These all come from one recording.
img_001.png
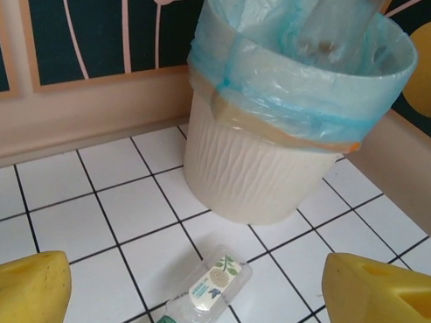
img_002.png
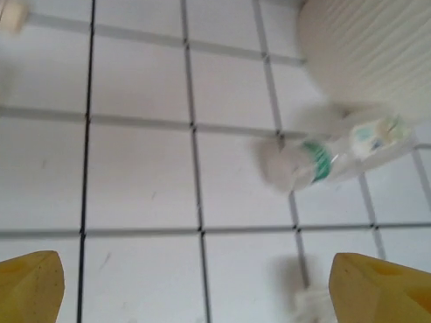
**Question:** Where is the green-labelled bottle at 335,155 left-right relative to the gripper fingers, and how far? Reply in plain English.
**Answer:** My estimate is 13.3 cm to the right.

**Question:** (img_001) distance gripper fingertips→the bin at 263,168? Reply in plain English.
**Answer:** About 35.9 cm straight-line.

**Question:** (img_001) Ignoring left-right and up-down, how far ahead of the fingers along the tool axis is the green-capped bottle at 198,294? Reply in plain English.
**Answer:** Close to 20.9 cm.

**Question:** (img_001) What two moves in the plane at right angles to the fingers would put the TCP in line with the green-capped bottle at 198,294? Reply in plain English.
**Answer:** Translate 0.5 cm to the right and 26.1 cm down.

